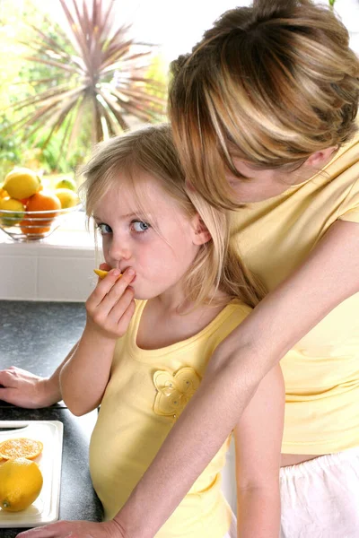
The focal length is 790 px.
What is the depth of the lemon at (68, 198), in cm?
225.8
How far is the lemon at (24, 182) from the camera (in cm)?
216.0
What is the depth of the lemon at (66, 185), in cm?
234.0
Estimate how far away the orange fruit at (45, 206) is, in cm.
217.8
